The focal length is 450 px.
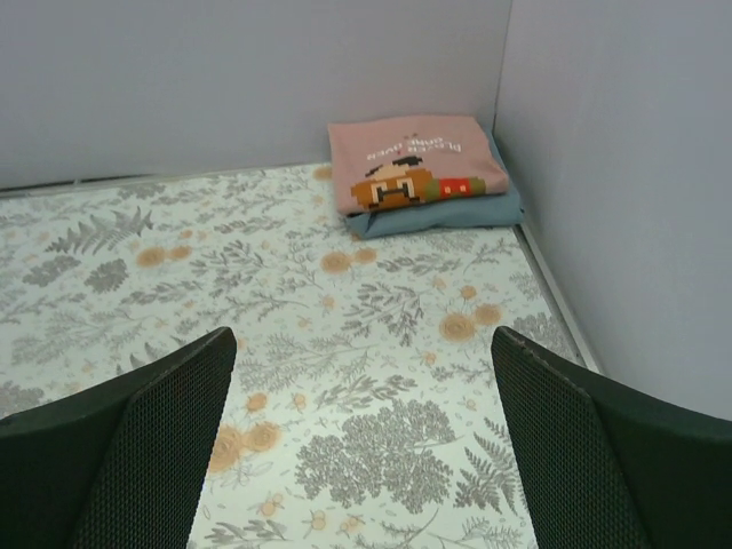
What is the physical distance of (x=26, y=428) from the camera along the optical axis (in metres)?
0.067

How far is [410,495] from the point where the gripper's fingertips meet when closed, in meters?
0.304

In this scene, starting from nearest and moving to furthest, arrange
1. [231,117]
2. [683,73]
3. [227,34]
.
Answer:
[683,73], [227,34], [231,117]

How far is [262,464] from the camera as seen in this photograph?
42.4 cm

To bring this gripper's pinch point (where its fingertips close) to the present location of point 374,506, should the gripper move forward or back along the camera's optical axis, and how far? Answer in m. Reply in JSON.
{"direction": "forward", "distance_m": 0.244}

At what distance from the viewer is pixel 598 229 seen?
472mm

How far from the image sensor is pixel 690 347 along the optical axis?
359 millimetres

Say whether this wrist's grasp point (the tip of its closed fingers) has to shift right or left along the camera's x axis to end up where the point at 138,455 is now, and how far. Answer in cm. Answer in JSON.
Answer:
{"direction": "left", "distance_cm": 4.3}

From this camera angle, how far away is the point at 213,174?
747 mm

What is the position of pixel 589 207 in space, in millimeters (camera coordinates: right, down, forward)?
(243, -78, 486)

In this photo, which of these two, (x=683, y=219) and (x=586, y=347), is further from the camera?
(x=586, y=347)

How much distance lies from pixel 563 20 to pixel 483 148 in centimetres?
18.5

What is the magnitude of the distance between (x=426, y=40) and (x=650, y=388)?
53.6cm

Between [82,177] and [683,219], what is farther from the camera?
[82,177]

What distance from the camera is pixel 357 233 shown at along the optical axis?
2.011 ft

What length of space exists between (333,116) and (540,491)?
698 millimetres

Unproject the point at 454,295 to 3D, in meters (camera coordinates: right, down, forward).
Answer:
(0.106, 0.019, 0.543)

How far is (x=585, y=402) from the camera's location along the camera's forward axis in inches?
3.40

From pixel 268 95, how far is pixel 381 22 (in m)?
0.200

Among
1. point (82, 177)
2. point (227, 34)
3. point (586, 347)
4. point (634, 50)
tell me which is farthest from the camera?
point (82, 177)

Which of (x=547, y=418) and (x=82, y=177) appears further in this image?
(x=82, y=177)

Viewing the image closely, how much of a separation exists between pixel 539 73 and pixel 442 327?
34.9 cm

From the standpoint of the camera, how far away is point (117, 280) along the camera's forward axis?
1.962ft

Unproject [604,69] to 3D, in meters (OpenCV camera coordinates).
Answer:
(0.230, -0.203, 0.428)

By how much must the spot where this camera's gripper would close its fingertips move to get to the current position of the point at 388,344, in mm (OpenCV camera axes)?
(26, 54, 354)

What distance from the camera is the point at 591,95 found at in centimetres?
45.5

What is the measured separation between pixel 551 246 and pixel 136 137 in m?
0.659
